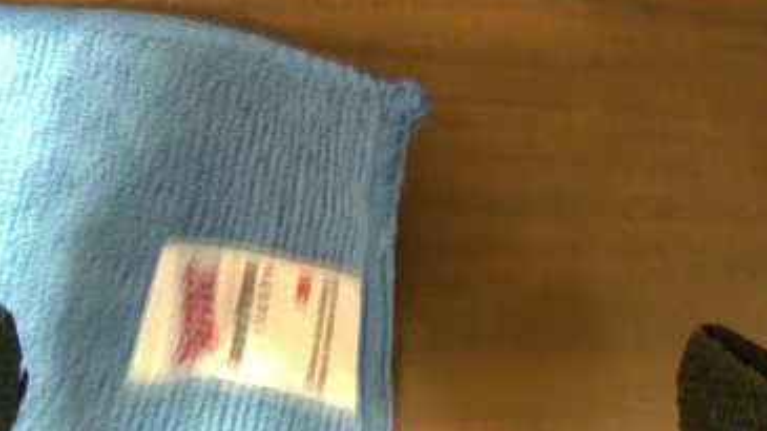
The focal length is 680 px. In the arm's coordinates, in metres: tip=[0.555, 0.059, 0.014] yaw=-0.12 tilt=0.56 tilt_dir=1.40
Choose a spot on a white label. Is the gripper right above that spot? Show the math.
White label: at (253, 316)
Going straight down, the gripper lands at: (342, 346)
Gap right in the image ≈ -0.015 m
Gap up in the image ≈ 0.004 m
Image right, in the arm's axes = (cos(yaw), sin(yaw)) = (cos(-0.12), sin(-0.12)) = (0.993, -0.120)
Image up, in the arm's axes = (-sin(yaw), cos(yaw)) = (0.120, 0.993)
Move = gap right * image right + gap up * image up = -0.015 * (0.993, -0.120) + 0.004 * (0.120, 0.993) = (-0.014, 0.006) m
New position = tip + move = (0.555, 0.059) + (-0.014, 0.006) = (0.541, 0.065) m
Distance to move = sqrt((-0.014)^2 + 0.006^2) = 0.015 m
Lined up (within 0.02 m)? 0.015 < 0.02, so yes
